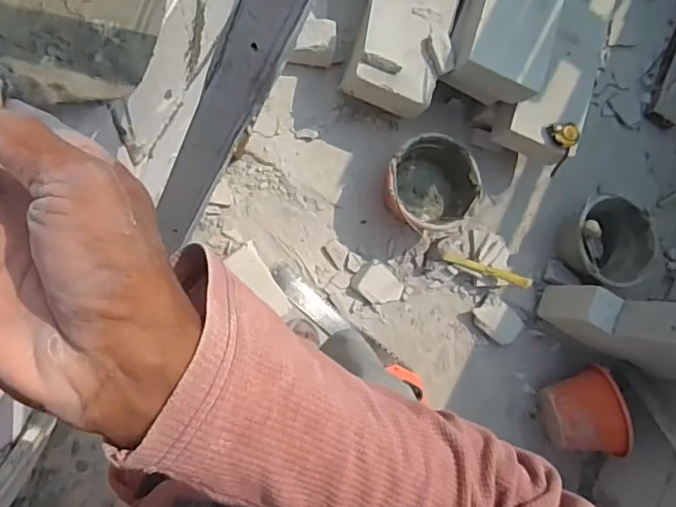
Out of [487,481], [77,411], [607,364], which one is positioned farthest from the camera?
[607,364]

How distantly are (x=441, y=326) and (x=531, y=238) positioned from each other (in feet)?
1.198

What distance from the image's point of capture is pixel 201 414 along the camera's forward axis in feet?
0.644

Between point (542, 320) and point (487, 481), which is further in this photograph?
point (542, 320)

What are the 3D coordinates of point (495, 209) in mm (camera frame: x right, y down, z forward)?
(435, -123, 1498)

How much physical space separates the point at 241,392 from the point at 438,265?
4.173 ft

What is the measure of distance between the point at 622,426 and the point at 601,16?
3.345 feet

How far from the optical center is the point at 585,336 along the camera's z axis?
4.512 feet

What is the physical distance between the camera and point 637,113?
63.59 inches

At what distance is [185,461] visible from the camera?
20.2 cm

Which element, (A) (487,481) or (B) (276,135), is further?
(B) (276,135)

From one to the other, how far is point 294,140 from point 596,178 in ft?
2.965

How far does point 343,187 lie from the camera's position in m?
1.396

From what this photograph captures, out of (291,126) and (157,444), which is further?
(291,126)

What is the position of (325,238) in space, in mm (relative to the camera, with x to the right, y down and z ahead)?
(-33, -40, 1381)

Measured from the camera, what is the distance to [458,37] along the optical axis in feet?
4.219

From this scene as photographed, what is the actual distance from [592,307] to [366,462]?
126.3 centimetres

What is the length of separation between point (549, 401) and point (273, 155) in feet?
3.141

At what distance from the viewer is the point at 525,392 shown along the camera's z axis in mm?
1489

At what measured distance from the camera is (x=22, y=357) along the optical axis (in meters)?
0.179

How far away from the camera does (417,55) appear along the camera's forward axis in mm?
1236

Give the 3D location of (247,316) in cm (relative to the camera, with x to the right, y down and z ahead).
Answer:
(-4.0, 2.8, 23.3)

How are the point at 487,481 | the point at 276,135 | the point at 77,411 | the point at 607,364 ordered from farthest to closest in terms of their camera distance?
the point at 607,364 → the point at 276,135 → the point at 487,481 → the point at 77,411
